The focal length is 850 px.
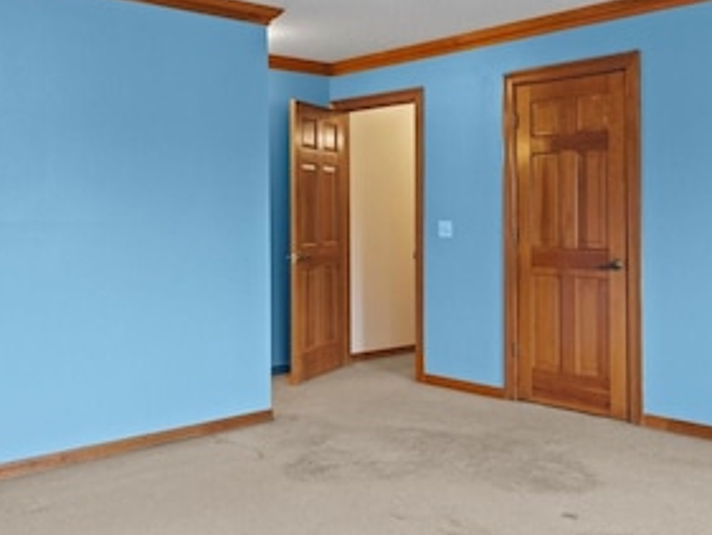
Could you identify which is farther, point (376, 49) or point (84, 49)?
point (376, 49)

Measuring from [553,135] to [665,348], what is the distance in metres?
1.46

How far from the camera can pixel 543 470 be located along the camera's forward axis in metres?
4.14

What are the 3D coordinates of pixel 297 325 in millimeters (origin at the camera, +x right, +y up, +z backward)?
(-426, -415, -6255)

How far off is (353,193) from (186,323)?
9.17 ft

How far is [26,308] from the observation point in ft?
13.7

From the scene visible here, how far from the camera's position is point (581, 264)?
17.2ft

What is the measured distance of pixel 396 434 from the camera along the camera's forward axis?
15.8ft

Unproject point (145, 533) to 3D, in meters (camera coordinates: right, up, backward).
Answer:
(-0.81, -1.02, -3.36)

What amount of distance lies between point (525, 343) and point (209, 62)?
8.76 feet

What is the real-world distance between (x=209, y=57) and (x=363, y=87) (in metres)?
1.98

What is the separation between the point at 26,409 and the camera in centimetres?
418

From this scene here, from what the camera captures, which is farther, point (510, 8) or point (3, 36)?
point (510, 8)

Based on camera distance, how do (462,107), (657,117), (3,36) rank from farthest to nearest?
(462,107), (657,117), (3,36)

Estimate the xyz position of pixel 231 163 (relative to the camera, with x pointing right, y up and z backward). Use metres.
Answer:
(-0.72, 0.61, -4.91)

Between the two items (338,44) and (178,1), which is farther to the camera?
(338,44)

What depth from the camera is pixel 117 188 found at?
446 cm

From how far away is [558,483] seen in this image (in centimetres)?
395

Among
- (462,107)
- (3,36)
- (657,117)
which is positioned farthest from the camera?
(462,107)

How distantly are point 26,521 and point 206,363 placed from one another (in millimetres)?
1516

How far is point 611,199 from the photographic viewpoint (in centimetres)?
509

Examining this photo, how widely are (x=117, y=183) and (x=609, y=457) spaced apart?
2878mm

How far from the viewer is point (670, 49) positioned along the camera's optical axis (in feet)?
15.6
